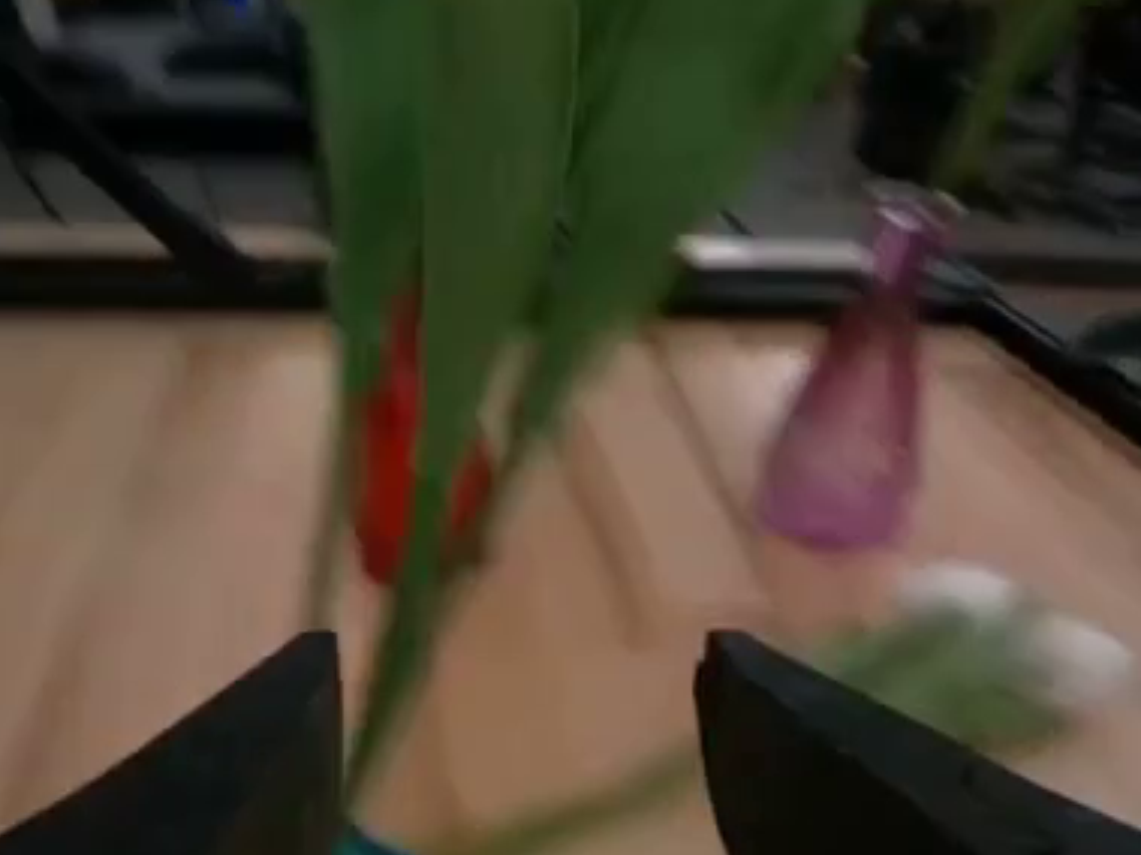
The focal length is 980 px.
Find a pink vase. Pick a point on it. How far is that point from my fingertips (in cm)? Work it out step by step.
Where the fingertips would meet: pixel (530, 670), depth ≈ 10.9 cm
Pink vase: pixel (844, 456), depth ≈ 41.0 cm
Forward = object depth − fingertip depth = 41.0 − 10.9 = 30.1 cm
Right of the fingertips ≈ 16.1 cm
Down from the fingertips ≈ -3.9 cm
Distance = √(forward² + right² + down²) = √(30.1² + 16.1² + (-3.9)²) = 34.4 cm
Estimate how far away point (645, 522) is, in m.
0.44
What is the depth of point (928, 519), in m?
0.45
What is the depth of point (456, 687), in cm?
34.3
